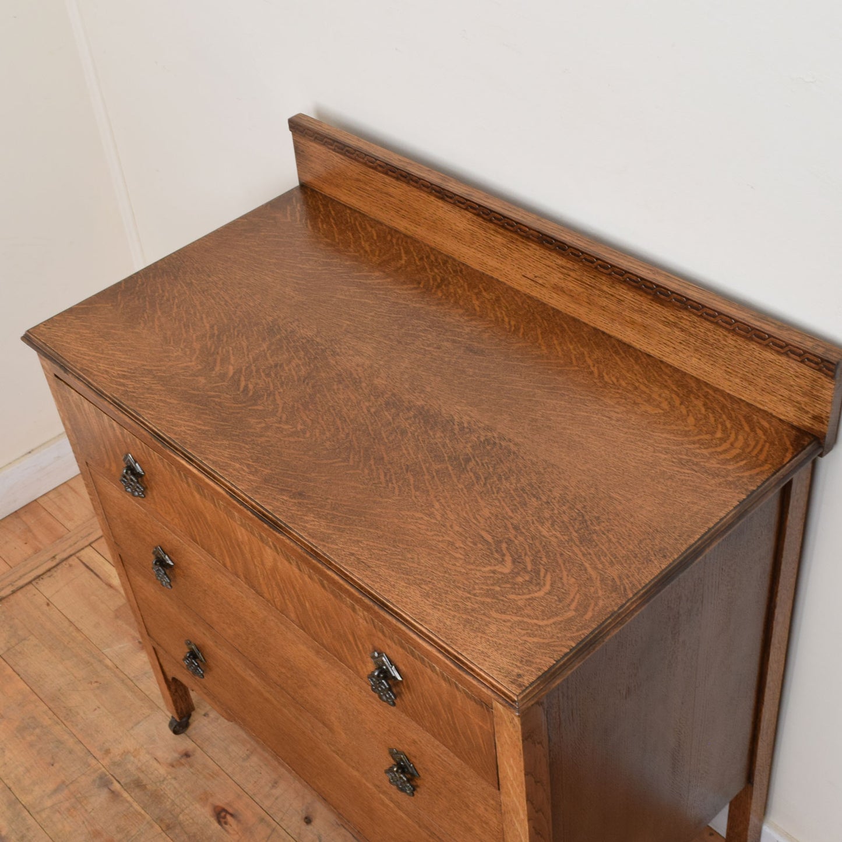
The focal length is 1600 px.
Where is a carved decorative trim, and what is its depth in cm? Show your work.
Pixel: (576, 253)
Opposite edges: (289, 127), (832, 371)
Apparent size = sqrt((832 - 289)^2 + (371 - 127)^2) = 595 px
Actual size: about 73.4 cm
Depth = focal length * actual size / apparent size = 1600 * 73.4 / 595 = 197.4 cm
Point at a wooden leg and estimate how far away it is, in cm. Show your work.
Pixel: (165, 684)
Opposite edges: (41, 363), (183, 732)
Apparent size = sqrt((183 - 41)^2 + (732 - 363)^2) = 395 px
Actual size: about 65.8 cm
Depth = focal length * actual size / apparent size = 1600 * 65.8 / 395 = 266.5 cm
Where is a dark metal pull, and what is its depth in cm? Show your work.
Pixel: (383, 677)
Opposite edges: (379, 652), (388, 704)
Apparent size = sqrt((388 - 379)^2 + (704 - 652)^2) = 53 px
Actual size: about 6.1 cm
Depth = focal length * actual size / apparent size = 1600 * 6.1 / 53 = 184.2 cm
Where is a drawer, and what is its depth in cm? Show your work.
Pixel: (288, 584)
Opposite edges: (59, 395), (493, 743)
Apparent size = sqrt((493 - 59)^2 + (743 - 395)^2) = 556 px
Actual size: about 66.4 cm
Depth = focal length * actual size / apparent size = 1600 * 66.4 / 556 = 191.1 cm
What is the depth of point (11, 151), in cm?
293.9
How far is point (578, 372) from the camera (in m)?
1.955
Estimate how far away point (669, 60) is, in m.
1.813
